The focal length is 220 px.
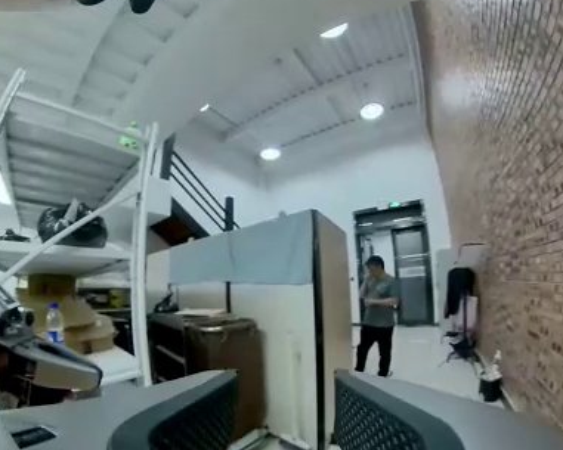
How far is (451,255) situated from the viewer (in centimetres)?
451.8

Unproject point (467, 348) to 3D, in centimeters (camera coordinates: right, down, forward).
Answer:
(306.3, 190.3, 260.5)

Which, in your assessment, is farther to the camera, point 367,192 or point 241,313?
point 367,192

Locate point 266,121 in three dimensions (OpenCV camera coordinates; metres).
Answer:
(-0.471, -3.311, 6.962)

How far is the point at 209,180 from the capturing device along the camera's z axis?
5951mm

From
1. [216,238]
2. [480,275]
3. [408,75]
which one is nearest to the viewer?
[216,238]

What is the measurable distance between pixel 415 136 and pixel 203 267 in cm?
692.6

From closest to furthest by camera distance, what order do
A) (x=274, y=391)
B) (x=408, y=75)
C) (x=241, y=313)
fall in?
(x=274, y=391) < (x=241, y=313) < (x=408, y=75)

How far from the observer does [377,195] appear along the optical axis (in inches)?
254.33

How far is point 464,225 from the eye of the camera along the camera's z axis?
11.152ft

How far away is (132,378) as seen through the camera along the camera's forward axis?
2.002 ft

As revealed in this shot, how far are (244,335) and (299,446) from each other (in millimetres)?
1026

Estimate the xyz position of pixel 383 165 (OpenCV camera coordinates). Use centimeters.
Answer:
(308.9, -187.9, 649.5)

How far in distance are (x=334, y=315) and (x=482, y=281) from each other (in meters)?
2.695

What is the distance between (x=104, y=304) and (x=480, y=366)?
243.86 inches

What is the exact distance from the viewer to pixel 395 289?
2372mm

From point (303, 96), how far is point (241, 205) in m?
3.714

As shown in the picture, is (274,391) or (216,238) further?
(216,238)

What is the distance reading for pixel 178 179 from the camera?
4.419m

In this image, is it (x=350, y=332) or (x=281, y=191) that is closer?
(x=350, y=332)

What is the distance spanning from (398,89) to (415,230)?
413.1 centimetres

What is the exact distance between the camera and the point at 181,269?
2524 mm

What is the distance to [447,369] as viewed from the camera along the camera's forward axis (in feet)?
7.799
